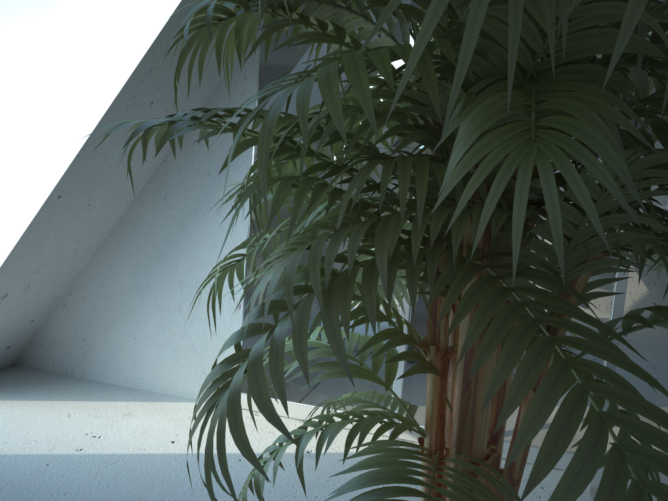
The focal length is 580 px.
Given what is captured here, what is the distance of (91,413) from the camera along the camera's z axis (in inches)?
78.2

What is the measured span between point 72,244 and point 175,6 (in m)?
0.95

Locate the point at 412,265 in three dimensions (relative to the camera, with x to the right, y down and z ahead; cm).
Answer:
(8, 2, 57)

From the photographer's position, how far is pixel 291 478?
165 centimetres

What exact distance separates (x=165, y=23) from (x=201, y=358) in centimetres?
117

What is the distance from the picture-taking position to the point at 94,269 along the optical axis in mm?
2257

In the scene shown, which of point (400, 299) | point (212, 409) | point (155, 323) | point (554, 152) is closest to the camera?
point (554, 152)

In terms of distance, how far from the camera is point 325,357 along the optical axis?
6.63ft

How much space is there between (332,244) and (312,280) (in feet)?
0.12

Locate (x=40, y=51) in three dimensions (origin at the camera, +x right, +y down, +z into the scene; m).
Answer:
(-0.88, -0.59, 1.73)

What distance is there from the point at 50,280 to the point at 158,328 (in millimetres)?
429

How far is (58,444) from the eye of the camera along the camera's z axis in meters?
1.74

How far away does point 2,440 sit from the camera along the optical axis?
174 centimetres

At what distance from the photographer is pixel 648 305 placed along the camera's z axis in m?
2.33

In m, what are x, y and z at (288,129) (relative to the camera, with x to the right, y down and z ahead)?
(-0.05, -0.13, 0.61)

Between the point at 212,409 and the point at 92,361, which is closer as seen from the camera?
the point at 212,409

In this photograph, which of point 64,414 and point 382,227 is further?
point 64,414

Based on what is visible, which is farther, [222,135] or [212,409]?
[222,135]

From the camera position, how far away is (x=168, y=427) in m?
1.92

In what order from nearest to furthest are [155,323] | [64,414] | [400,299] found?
1. [400,299]
2. [64,414]
3. [155,323]

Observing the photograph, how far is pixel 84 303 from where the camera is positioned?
2.28 m

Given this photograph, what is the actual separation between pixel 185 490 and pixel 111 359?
900 millimetres

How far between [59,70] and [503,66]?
1.58 m
